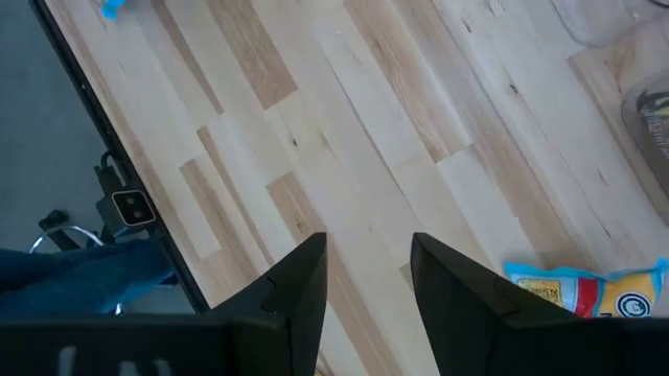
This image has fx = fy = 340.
Input: In this picture, the yellow Maruchan packet at pixel (619, 294) is left of the gripper or right?
Output: It's right for the yellow Maruchan packet at pixel (619, 294).
Input: In gripper-forward terms, how far away is the yellow Maruchan packet at pixel (619, 294) from the tips? I need it in inches.
Output: Approx. 5.0 in.
Input: Check the wrist cam and decide if the hand goes up or down to aim at the yellow Maruchan packet at pixel (619, 294).
Output: Move down in the image.
